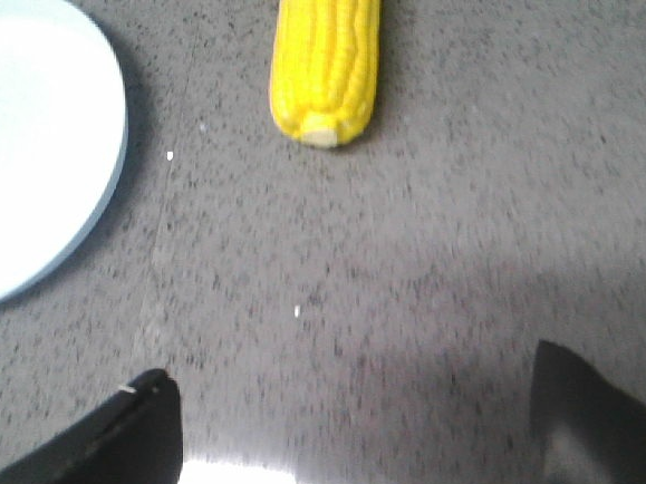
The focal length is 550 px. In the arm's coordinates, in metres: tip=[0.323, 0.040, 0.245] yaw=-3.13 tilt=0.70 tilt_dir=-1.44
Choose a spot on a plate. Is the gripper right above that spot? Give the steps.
Plate: pixel (60, 108)
Going straight down, the gripper lands at: (393, 425)
Error right in the picture ≈ -0.172 m
Error up in the picture ≈ 0.166 m
Picture right, in the arm's axes = (cos(yaw), sin(yaw)) = (cos(-3.13), sin(-3.13)) = (-1.000, -0.012)
Picture up, in the arm's axes = (-sin(yaw), cos(yaw)) = (0.012, -1.000)
Move = error right × picture right + error up × picture up = -0.172 × (-1.000, -0.012) + 0.166 × (0.012, -1.000) = (0.174, -0.164) m
Target = tip + move = (0.323, 0.040) + (0.174, -0.164) = (0.497, -0.124) m
Distance to move = √(0.174² + (-0.164)²) = 0.239 m
Lined up (within 0.02 m)? 0.239 ≥ 0.02, so no
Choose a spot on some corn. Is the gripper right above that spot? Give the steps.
Corn: pixel (324, 66)
Going straight down, the gripper lands at: (393, 425)
Error right in the picture ≈ -0.022 m
Error up in the picture ≈ 0.150 m
Picture right, in the arm's axes = (cos(yaw), sin(yaw)) = (cos(-3.13), sin(-3.13)) = (-1.000, -0.012)
Picture up, in the arm's axes = (-sin(yaw), cos(yaw)) = (0.012, -1.000)
Move = error right × picture right + error up × picture up = -0.022 × (-1.000, -0.012) + 0.150 × (0.012, -1.000) = (0.024, -0.150) m
Target = tip + move = (0.323, 0.040) + (0.024, -0.150) = (0.347, -0.110) m
Distance to move = √(0.024² + (-0.150)²) = 0.152 m
Lined up (within 0.02 m)? 0.152 ≥ 0.02, so no
